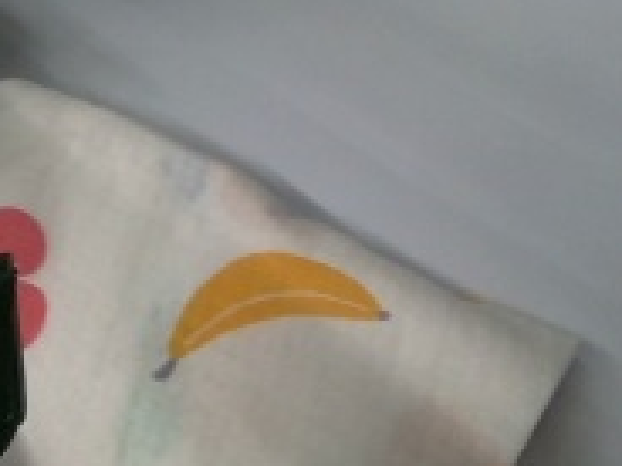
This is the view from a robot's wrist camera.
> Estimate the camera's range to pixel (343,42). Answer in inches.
7.5 inches
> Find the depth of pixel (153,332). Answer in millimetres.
149 millimetres
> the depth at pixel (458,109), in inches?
6.7 inches
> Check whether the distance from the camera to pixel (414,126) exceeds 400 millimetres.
no
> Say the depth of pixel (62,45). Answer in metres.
0.225 metres
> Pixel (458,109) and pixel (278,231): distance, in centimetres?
5.4 centimetres
